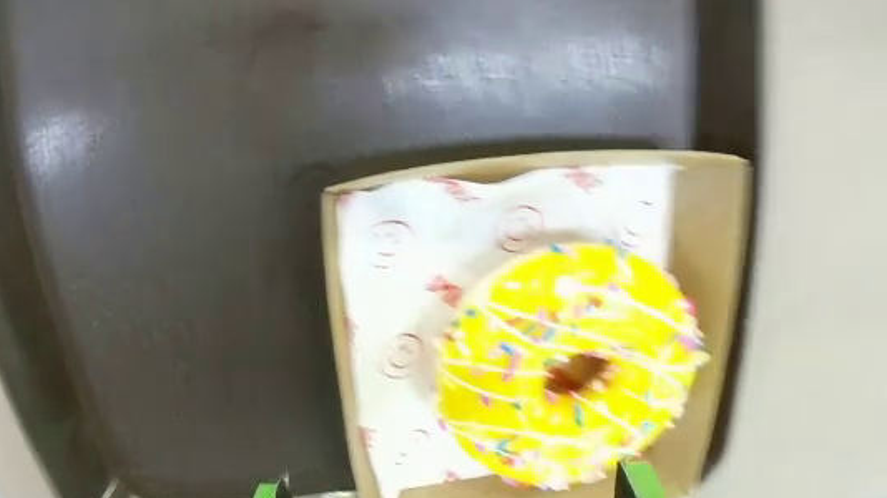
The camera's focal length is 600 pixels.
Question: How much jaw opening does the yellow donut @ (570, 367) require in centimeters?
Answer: That'd be about 9.1 centimetres.

